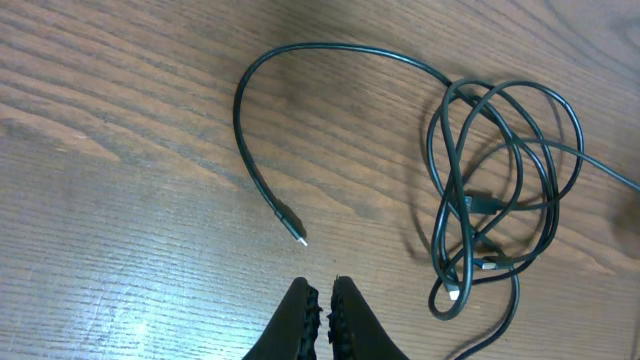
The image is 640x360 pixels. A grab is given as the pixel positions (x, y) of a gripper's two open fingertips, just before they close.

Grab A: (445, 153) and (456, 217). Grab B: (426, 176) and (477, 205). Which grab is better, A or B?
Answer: B

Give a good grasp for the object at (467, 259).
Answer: [[413, 162], [471, 180]]

